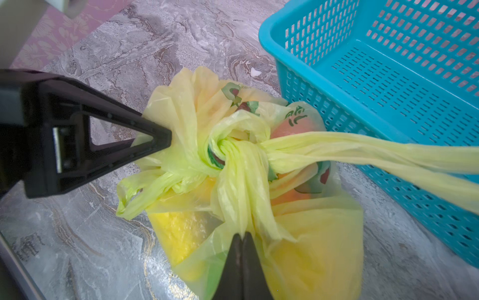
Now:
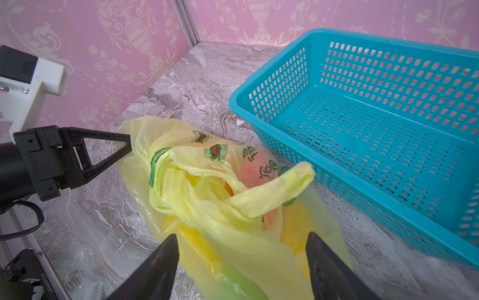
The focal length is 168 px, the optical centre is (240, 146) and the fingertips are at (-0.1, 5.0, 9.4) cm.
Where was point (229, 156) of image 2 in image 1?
[270, 118]
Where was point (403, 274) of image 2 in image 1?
[440, 282]
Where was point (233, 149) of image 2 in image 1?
[278, 110]
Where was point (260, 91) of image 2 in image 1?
[299, 28]
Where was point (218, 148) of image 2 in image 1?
[247, 105]
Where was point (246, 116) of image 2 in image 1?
[286, 58]
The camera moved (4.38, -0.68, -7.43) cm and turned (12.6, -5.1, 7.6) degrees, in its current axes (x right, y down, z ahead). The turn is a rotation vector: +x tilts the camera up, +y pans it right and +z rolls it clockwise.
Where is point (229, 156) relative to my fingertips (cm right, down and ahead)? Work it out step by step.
Match in image 1: (270, 118)
Lens distortion: small
With the camera's turn undone = (270, 118) rotated by (-12.6, 5.1, -7.6) degrees = (284, 150)
Parallax in x = 284 - 229 = 55 px
Pixels from centre = 284 - 240 = 44 px
Depth = (focal length × move right - pixels from centre × move ahead) / parallax = (168 × 4.38 - 44 × (-7.43)) / 55 = (735.84 - (-326.92)) / 55 = 1062.76 / 55 = 19.3 cm
Right of the camera = (x - centre x) × depth / focal length = (229 - 240) × 19.3 / 168 = -1.3 cm
Down from the camera = (y - centre y) × depth / focal length = (156 - 146) × 19.3 / 168 = 1.1 cm
Offset = (right, down, depth) - fingertips = (-1.3, 1.1, 19.3) - (-0.1, 5.0, 9.4) = (-1.2, -3.9, 9.9) cm
Between the fingers? no
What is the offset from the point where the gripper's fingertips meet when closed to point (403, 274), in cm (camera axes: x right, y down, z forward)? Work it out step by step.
Match in image 1: (440, 282)
Lens distortion: small
With the camera's turn undone = (440, 282) rotated by (-12.6, 5.1, -7.6) degrees = (568, 343)
Parallax in x = 568 - 403 = 165 px
Pixels from centre = 568 - 240 = 328 px
Depth = (focal length × move right - pixels from centre × move ahead) / parallax = (168 × 4.38 - 328 × (-7.43)) / 165 = (735.84 - (-2437.04)) / 165 = 3172.88 / 165 = 19.2 cm
Right of the camera ≈ 18.6 cm
Down from the camera ≈ 13.7 cm
Offset = (right, down, depth) - fingertips = (18.6, 13.7, 19.2) - (-0.1, 5.0, 9.4) = (18.7, 8.7, 9.8) cm
Between the fingers? no
